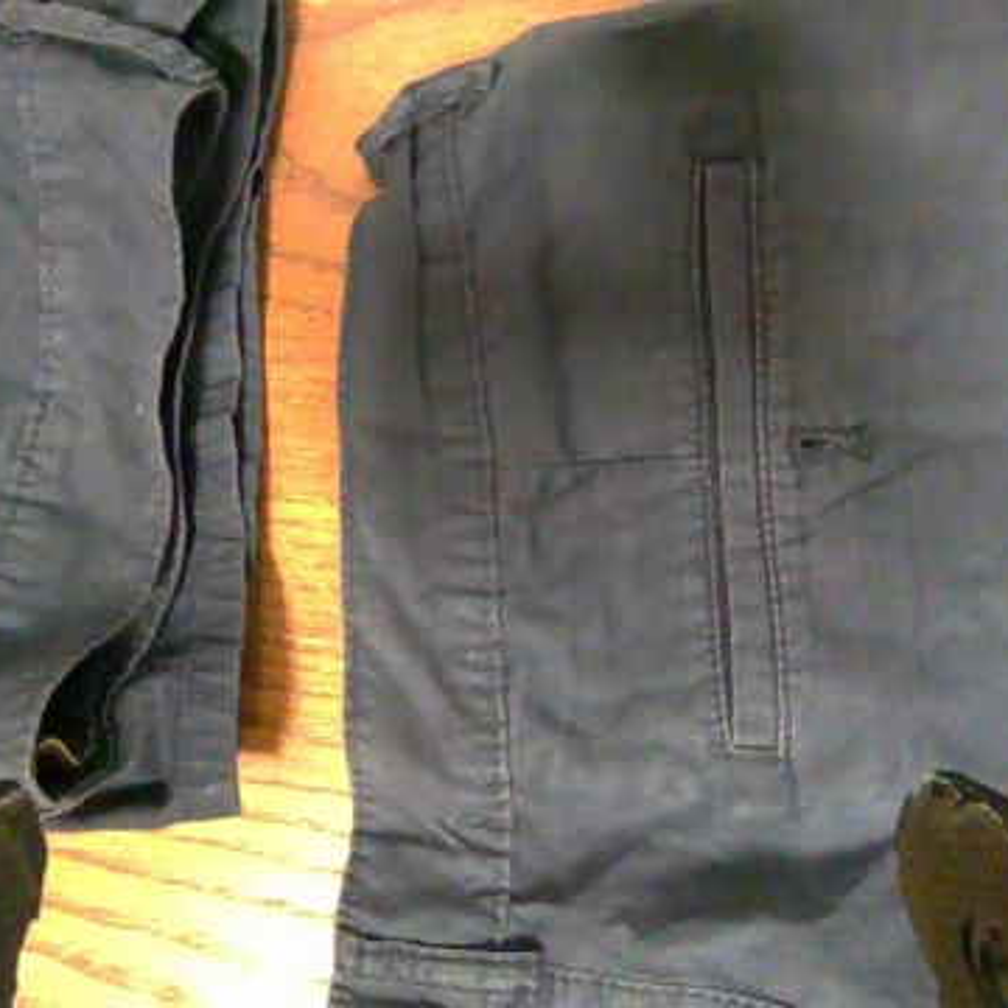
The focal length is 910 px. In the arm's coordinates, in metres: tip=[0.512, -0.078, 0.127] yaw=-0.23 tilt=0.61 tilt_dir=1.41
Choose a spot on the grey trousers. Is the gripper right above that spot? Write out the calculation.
Grey trousers: at (852, 345)
Where the gripper would land: (493, 724)
Offset right in the picture ≈ 0.092 m
Offset up in the picture ≈ 0.095 m
Picture right, in the arm's axes = (cos(yaw), sin(yaw)) = (cos(-0.23), sin(-0.23)) = (0.974, -0.228)
Picture up, in the arm's axes = (-sin(yaw), cos(yaw)) = (0.228, 0.974)
Move = offset right · picture right + offset up · picture up = 0.092 · (0.974, -0.228) + 0.095 · (0.228, 0.974) = (0.111, 0.072) m
New position = tip + move = (0.512, -0.078) + (0.111, 0.072) = (0.623, -0.006) m
Length of the move = √(0.111² + 0.072²) = 0.132 m
Lined up (within 0.02 m)? 0.132 ≥ 0.02, so no
